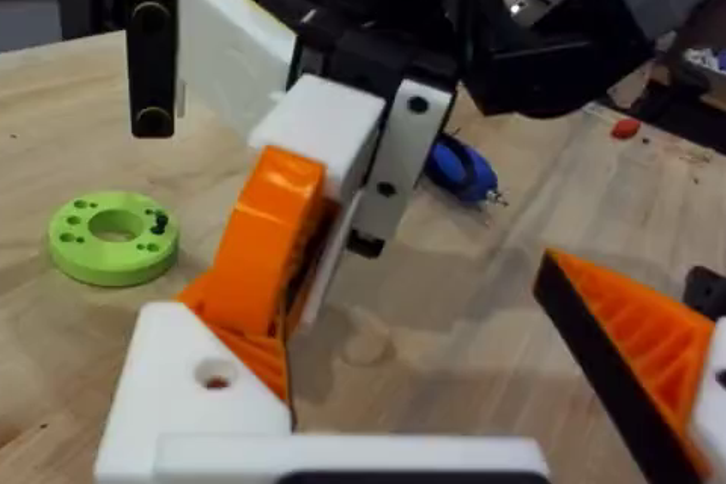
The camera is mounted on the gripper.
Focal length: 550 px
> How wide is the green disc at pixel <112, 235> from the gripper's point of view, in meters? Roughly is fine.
Around 0.08 meters.
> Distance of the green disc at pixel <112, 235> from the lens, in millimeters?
Around 404 millimeters.
